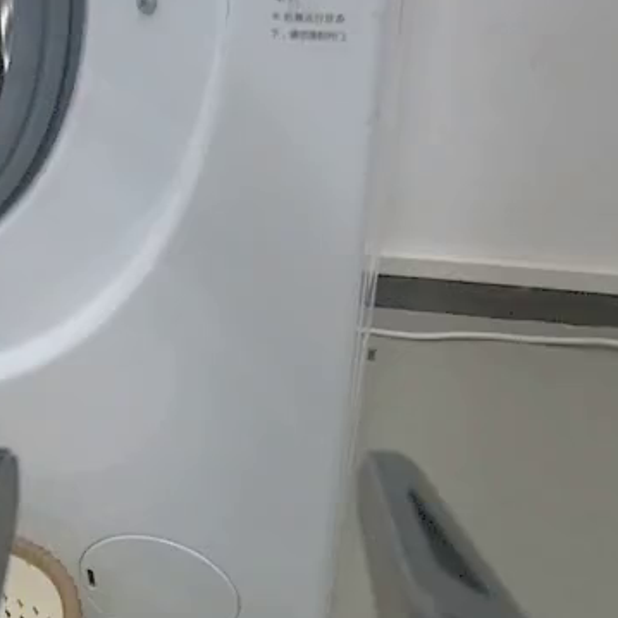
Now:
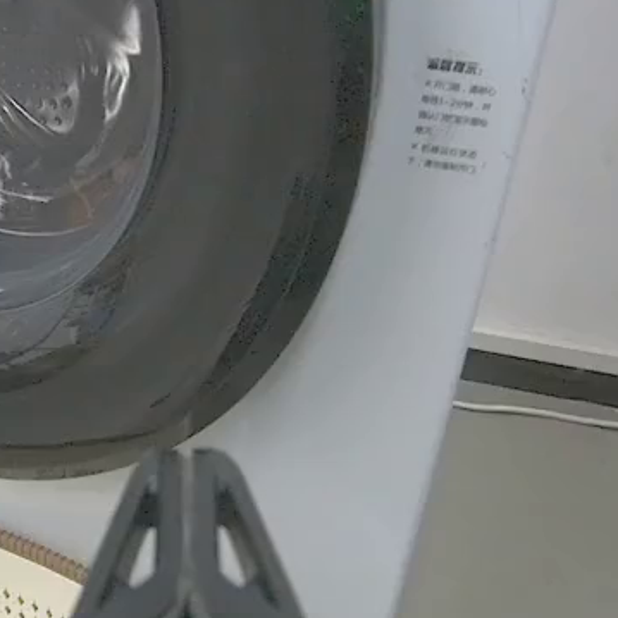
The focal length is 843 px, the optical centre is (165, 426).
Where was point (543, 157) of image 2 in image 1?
[463, 66]
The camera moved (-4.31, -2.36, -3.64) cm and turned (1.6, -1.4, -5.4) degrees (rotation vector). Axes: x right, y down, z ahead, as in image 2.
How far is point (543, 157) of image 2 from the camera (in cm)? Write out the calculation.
In image 1: (463, 66)
Lens distortion: small
Corrected for the turn = (463, 66) rotated by (-1.6, 1.4, 5.4) degrees = (514, 121)
Parallax in y = 121 - 157 = -36 px
Pixels from centre = 121 - 426 = -305 px
Depth = (focal length × move down - pixels from centre × move ahead) / parallax = (843 × (-2.36) - (-305) × (-3.64)) / (-36) = (-1989.48 - 1110.2) / (-36) = -3099.68 / (-36) = 86.1 cm
